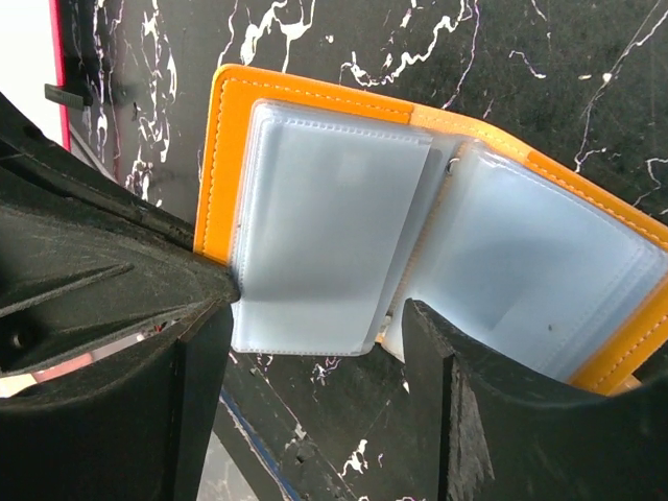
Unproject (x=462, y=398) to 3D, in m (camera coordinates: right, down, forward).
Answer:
(0.023, 0.027, 0.081)

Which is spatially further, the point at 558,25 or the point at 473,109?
the point at 473,109

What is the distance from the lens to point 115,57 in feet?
1.129

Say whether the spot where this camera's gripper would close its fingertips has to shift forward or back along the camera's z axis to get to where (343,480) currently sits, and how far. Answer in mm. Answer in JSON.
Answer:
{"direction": "forward", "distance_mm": 111}

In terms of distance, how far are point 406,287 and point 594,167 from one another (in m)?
0.073

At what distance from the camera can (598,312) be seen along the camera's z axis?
12.2 centimetres

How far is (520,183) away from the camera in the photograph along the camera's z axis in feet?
0.420

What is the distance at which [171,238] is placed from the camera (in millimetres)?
151

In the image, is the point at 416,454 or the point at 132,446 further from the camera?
the point at 416,454

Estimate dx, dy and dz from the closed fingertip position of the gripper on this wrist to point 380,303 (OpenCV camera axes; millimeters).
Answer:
(24, 0, 19)

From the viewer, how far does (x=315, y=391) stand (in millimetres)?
257

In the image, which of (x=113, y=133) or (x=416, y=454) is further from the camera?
(x=113, y=133)

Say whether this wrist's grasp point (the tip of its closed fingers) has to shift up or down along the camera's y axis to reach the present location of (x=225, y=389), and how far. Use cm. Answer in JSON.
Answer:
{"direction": "down", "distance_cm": 9.0}

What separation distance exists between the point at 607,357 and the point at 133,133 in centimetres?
35.0

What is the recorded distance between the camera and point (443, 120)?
0.133 metres

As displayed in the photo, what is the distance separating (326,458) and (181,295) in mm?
165

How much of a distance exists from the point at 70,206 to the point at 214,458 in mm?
342

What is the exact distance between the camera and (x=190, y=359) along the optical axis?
4.18 inches

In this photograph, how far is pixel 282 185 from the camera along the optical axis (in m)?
0.134

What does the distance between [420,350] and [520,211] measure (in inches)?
1.97

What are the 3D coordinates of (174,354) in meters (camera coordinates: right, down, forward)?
(-0.034, 0.022, 0.098)

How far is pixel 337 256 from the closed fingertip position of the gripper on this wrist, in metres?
0.019

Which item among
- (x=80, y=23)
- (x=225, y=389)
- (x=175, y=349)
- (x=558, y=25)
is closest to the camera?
(x=175, y=349)

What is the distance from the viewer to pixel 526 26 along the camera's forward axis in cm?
12.8

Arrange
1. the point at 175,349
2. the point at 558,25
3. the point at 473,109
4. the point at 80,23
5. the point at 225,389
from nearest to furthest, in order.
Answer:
the point at 175,349 < the point at 558,25 < the point at 473,109 < the point at 225,389 < the point at 80,23

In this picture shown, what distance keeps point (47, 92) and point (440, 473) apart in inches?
16.62

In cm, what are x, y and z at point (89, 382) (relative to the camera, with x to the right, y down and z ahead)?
(-4.2, 2.3, 7.8)
